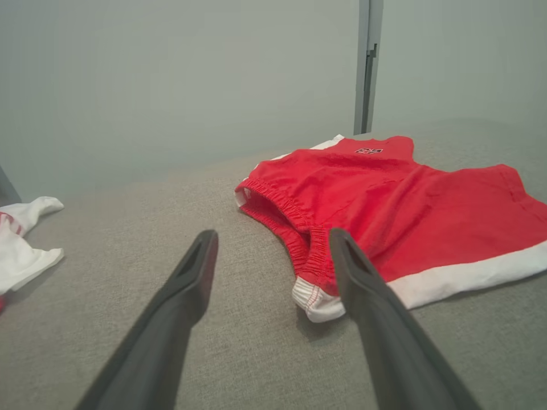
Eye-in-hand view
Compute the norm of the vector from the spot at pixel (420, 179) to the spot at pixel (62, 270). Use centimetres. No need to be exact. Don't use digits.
Thirty-nine centimetres

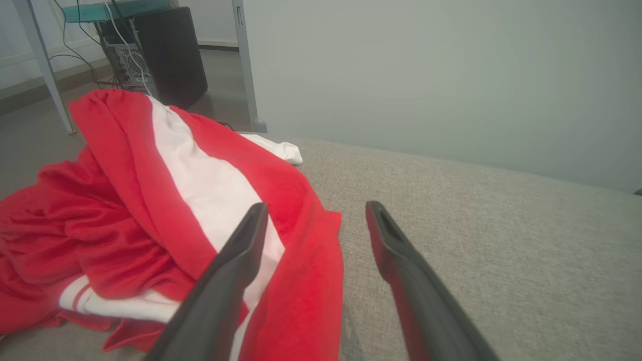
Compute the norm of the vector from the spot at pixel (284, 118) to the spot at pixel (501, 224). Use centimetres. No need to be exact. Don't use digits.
Fifty-seven centimetres

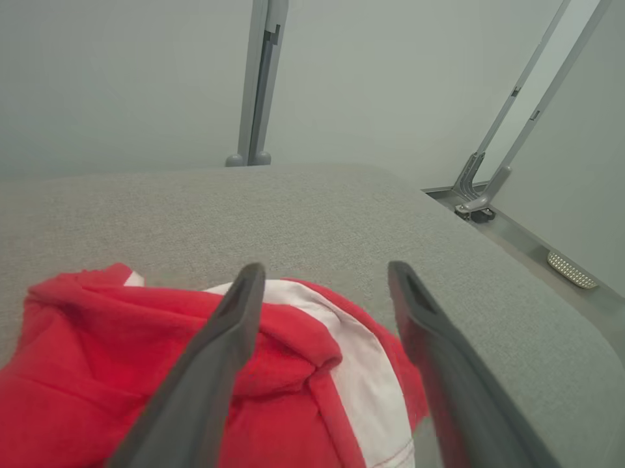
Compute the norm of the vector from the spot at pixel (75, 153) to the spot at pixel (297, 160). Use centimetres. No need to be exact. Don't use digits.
Forty-six centimetres

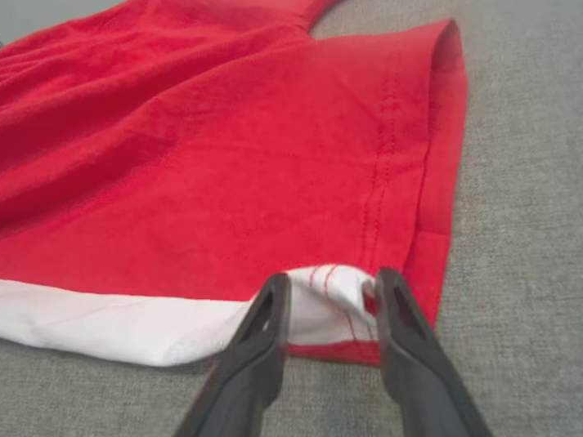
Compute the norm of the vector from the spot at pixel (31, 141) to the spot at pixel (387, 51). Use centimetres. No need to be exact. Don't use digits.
Sixteen centimetres

